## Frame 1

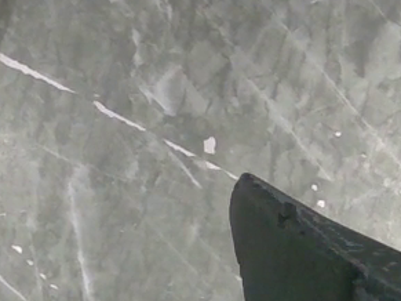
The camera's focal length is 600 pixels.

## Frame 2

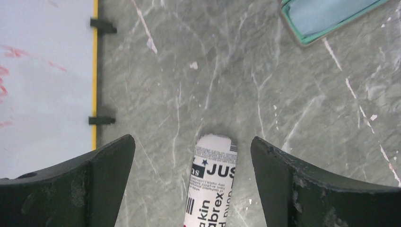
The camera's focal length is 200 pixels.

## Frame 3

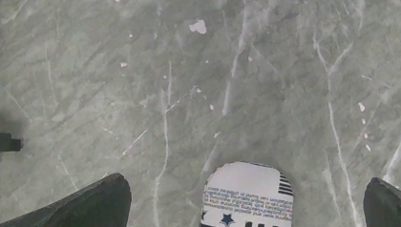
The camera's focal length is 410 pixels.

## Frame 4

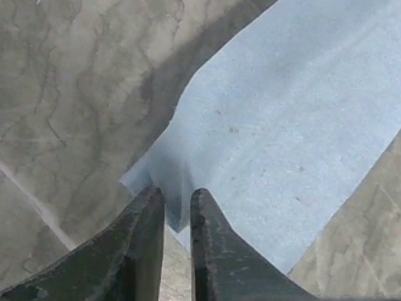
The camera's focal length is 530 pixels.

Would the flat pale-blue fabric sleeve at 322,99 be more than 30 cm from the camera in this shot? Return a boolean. false
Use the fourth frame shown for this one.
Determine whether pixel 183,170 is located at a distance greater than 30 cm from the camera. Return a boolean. false
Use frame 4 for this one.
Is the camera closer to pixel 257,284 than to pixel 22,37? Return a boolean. true
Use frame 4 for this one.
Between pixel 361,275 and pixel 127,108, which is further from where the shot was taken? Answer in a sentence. Pixel 361,275 lies farther out.
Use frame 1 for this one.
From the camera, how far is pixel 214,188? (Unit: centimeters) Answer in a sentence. The camera is 31.5 cm from pixel 214,188.
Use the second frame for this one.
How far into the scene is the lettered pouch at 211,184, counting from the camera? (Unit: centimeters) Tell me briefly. About 27.9 cm.
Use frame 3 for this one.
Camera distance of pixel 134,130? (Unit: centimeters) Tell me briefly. Around 31.8 cm.
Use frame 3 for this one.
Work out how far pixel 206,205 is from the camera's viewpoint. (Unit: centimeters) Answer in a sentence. The depth is 26.9 cm.
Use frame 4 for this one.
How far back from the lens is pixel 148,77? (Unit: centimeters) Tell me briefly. About 15.9 cm from the camera.
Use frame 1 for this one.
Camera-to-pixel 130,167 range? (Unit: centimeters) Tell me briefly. 31.7 cm from the camera.
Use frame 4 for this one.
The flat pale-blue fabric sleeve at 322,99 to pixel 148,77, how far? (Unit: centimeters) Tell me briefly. Estimated: 6.1 cm.
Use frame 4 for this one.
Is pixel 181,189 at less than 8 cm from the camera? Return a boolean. false
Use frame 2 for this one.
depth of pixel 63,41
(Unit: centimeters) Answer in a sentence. The depth is 28.9 cm.
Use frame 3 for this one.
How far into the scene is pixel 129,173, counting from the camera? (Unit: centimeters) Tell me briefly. Depth: 31.5 cm.
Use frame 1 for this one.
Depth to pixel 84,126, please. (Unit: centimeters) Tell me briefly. Looks like 31.2 cm.
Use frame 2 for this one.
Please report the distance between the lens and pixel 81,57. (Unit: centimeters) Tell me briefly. Roughly 30.6 cm from the viewpoint.
